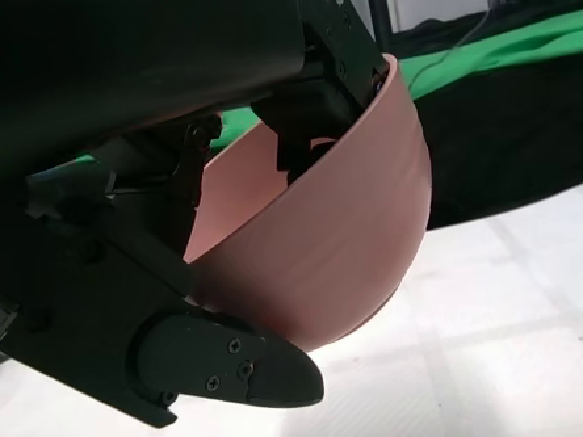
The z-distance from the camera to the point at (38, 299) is 8 centimetres.
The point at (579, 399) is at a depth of 26 centimetres.
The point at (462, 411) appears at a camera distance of 27 centimetres.
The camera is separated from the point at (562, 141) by 77 centimetres.
